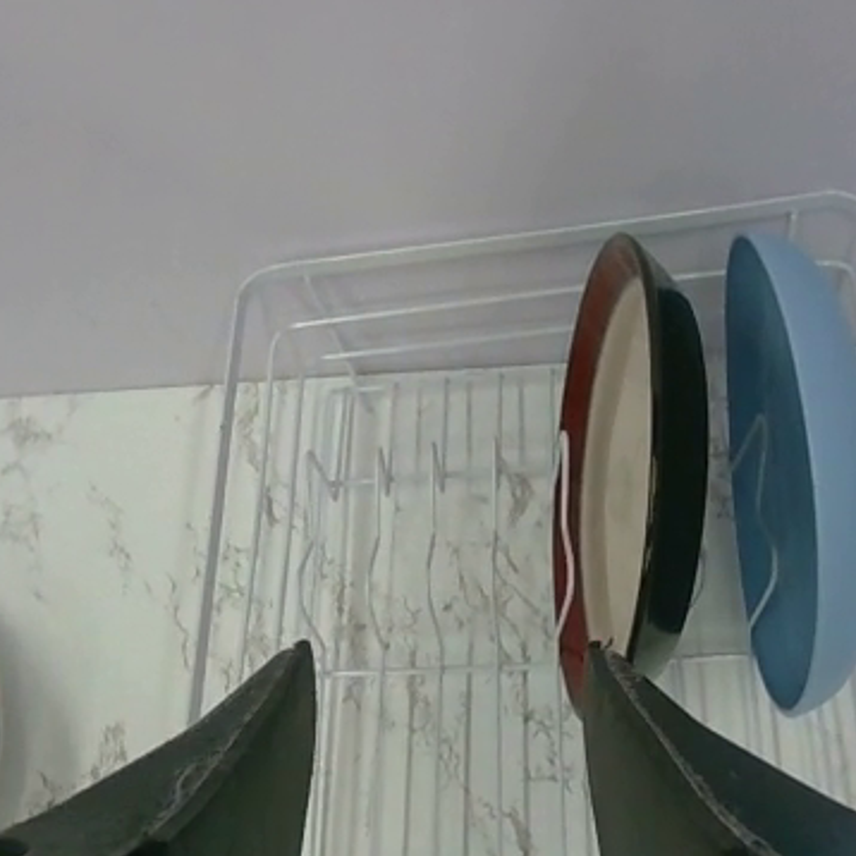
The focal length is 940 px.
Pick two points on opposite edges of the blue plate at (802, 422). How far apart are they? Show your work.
Physical size ≈ 16.5 cm
Edge pixels: (785, 239), (822, 701)
Apparent size = √((822 − 785)² + (701 − 239)²) = 463 px
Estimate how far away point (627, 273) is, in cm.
38.8
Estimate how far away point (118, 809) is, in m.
0.085
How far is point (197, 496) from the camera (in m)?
0.569
